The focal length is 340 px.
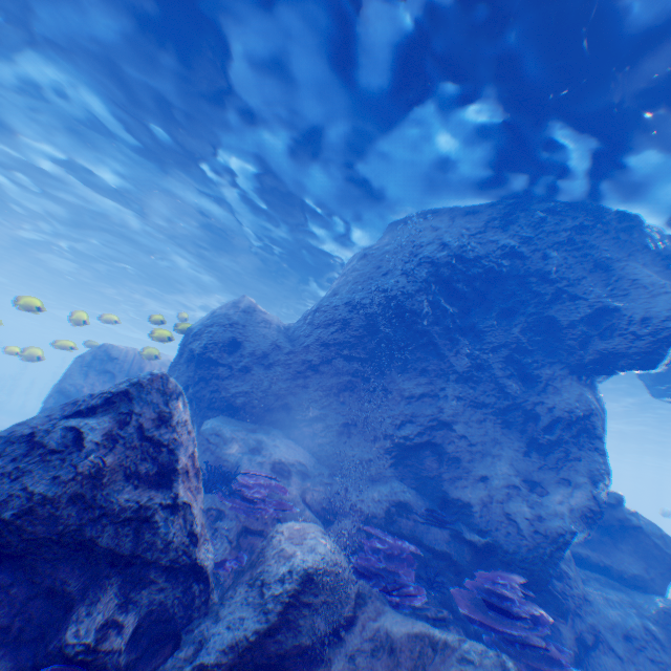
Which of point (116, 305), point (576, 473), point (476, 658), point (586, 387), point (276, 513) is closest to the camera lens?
point (476, 658)

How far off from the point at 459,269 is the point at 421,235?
1578mm

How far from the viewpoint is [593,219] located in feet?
31.5

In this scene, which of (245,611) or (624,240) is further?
(624,240)

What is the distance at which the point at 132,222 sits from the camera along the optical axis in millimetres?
16547

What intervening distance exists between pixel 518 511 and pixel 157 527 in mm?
6999

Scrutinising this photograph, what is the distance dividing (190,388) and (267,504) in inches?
193

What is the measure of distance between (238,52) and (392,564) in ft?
36.9

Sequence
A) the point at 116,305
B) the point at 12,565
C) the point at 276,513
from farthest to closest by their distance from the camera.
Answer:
the point at 116,305
the point at 276,513
the point at 12,565

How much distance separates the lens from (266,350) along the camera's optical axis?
9727 mm

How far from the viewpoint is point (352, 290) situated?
9859mm

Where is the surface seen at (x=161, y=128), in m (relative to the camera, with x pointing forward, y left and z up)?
(10.51, 5.43, 6.49)

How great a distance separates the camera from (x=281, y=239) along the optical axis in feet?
49.0

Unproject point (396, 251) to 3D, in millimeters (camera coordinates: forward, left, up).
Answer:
(10195, -1864, 2565)

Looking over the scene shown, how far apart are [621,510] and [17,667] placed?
39.0ft

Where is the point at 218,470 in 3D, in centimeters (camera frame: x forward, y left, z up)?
(771, 269, -309)

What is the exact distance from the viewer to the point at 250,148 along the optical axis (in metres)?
10.5

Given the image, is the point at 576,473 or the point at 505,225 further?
the point at 505,225

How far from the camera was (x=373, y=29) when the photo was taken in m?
6.83

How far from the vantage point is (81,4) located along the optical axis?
25.1ft

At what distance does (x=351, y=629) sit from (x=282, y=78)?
11.1 meters

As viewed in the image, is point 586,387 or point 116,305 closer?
point 586,387

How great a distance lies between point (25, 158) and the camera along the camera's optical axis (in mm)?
13594
